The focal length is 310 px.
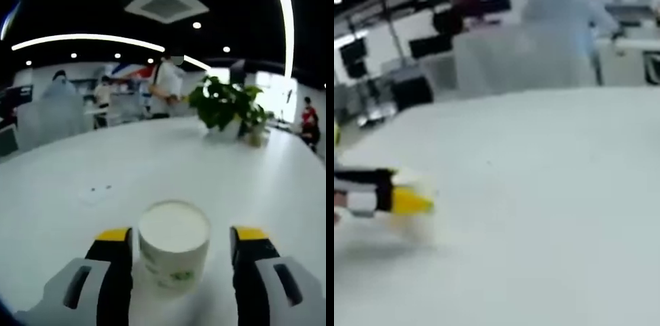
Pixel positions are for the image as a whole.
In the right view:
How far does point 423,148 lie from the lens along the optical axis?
0.729 m

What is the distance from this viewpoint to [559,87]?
1102 mm

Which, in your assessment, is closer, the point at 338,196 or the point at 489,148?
the point at 338,196

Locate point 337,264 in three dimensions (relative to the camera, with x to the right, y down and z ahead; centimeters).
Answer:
(-21.4, 13.4, 35.9)

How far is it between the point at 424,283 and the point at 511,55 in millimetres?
980

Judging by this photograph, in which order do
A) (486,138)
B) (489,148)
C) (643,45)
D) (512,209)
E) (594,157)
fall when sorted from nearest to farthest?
1. (512,209)
2. (594,157)
3. (489,148)
4. (486,138)
5. (643,45)

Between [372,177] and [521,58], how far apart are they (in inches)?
35.74

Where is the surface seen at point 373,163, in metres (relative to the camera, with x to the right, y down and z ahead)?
(-0.295, -0.006, 0.706)

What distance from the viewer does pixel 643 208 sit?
0.371m

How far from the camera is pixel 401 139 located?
2.761 feet

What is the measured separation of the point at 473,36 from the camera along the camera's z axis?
3.708 ft

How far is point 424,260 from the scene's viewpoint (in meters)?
0.344

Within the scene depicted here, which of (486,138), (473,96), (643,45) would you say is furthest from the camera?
(643,45)

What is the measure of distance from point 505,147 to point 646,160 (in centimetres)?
27.9

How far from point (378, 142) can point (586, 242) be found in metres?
0.722

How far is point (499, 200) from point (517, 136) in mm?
260

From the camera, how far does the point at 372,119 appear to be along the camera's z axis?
16.683 feet

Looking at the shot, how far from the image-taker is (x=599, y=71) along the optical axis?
2.615 m

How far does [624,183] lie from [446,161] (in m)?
0.347

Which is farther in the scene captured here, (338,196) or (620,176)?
(620,176)

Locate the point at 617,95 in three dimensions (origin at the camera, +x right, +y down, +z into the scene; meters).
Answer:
(0.379, -0.223, 0.900)

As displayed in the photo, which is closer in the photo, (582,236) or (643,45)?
(582,236)

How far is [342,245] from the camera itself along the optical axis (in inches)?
15.81
